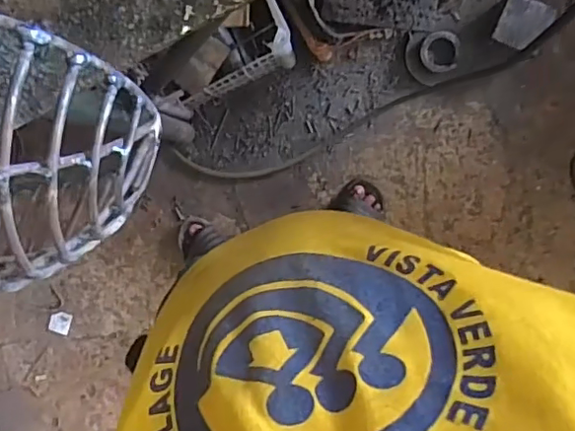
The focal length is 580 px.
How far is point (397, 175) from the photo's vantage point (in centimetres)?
128.8

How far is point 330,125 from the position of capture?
4.211 ft

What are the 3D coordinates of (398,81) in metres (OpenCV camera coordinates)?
(0.243, -0.294, 1.262)

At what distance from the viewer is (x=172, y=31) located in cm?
41.6

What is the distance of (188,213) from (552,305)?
3.685ft

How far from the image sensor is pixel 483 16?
116.8 cm

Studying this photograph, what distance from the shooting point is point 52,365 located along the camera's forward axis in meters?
1.387

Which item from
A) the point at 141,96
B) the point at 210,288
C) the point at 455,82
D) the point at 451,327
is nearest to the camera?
the point at 451,327

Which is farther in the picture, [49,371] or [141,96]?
[49,371]

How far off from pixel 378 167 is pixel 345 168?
0.237ft

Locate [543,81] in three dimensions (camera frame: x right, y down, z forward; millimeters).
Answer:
(537, -282, 1223)

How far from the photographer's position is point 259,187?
4.312 ft

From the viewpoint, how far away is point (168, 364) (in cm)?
31.3

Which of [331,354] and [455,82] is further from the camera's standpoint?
[455,82]

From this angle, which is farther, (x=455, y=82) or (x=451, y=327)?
(x=455, y=82)

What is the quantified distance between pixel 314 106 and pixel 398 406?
3.567 ft

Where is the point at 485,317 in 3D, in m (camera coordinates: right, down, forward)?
(0.089, 0.046, 0.267)

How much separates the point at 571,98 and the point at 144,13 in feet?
3.481

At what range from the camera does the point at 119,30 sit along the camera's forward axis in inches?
16.46

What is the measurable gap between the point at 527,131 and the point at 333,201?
17.29 inches

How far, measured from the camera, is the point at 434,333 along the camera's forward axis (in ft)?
0.895

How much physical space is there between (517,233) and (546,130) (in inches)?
9.05

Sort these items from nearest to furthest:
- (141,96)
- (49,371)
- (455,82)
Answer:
(141,96), (455,82), (49,371)
